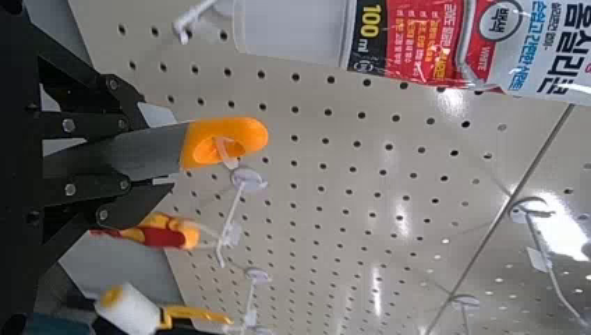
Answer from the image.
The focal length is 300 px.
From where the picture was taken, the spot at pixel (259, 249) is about 15.4 in away.
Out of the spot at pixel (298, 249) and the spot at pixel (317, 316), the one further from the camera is the spot at pixel (317, 316).
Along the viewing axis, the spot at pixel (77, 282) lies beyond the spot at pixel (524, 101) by 14.4 in.
